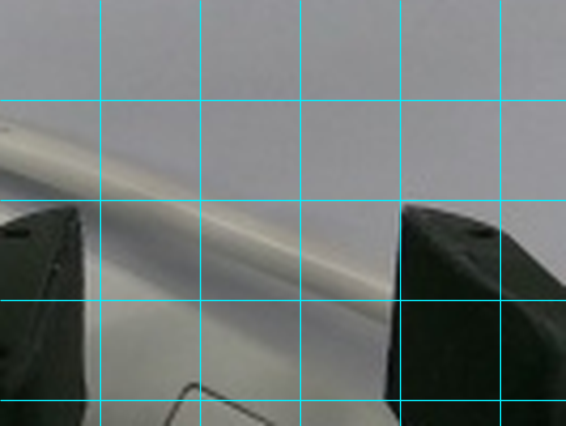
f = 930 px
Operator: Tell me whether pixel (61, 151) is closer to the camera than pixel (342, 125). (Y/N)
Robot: Y
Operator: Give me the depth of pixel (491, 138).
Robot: 16.5 cm.
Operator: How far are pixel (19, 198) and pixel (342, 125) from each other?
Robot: Close to 5.6 cm.
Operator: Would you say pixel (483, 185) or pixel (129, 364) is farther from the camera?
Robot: I think pixel (483, 185).
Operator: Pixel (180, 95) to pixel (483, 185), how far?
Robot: 5.3 cm
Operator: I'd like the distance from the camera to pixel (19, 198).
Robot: Roughly 14.7 cm from the viewpoint.
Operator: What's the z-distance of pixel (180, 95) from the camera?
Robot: Depth: 15.9 cm.
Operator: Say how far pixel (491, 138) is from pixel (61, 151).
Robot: Roughly 7.4 cm.
